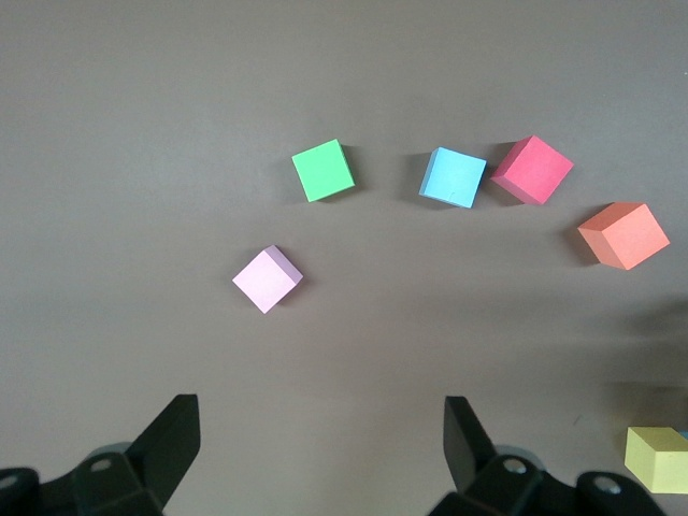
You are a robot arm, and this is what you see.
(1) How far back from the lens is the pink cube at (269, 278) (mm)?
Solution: approx. 541 mm
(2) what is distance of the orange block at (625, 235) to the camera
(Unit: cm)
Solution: approx. 50.8 cm
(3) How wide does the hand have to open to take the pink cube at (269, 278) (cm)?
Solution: approx. 7.1 cm
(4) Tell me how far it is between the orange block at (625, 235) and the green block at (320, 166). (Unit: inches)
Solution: approx. 15.1 in
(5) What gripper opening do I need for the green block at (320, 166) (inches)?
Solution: approx. 2.4 in
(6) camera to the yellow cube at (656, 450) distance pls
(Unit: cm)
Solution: approx. 55.5 cm
